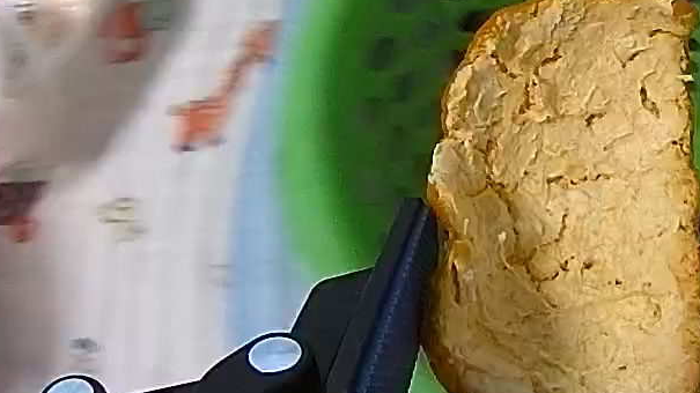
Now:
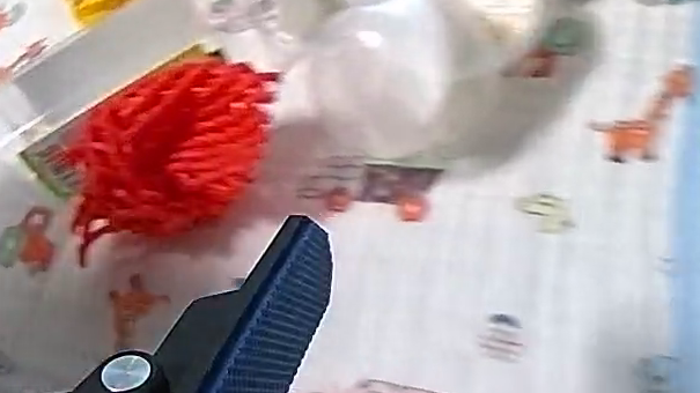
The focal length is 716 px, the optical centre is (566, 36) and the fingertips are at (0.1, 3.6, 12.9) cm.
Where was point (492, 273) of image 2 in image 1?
[77, 296]
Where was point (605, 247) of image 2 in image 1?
[170, 255]
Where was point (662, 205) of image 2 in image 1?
[225, 198]
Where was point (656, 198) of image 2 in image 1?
[220, 190]
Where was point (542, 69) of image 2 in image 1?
[133, 52]
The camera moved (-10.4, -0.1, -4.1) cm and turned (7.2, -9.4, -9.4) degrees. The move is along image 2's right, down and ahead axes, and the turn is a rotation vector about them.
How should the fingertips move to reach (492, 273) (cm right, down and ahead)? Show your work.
Same point in image 1: (77, 296)
Lens distortion: too large to triangulate
Depth ≈ 21.6 cm
Right of the camera ≈ -2.3 cm
Down from the camera ≈ 7.5 cm
From the fingertips = (right, down, depth) − fingertips = (-2.3, 7.5, 21.6) − (0.1, 3.6, 12.9) = (-2.4, 3.9, 8.7) cm
Would the fingertips close on that exact spot? no
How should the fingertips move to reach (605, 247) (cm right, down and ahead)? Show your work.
Same point in image 1: (170, 255)
Lens distortion: too large to triangulate
Depth ≈ 21.8 cm
Right of the camera ≈ 1.2 cm
Down from the camera ≈ 6.7 cm
From the fingertips = (right, down, depth) − fingertips = (1.2, 6.7, 21.8) − (0.1, 3.6, 12.9) = (1.1, 3.1, 8.9) cm
Would the fingertips close on that exact spot? no
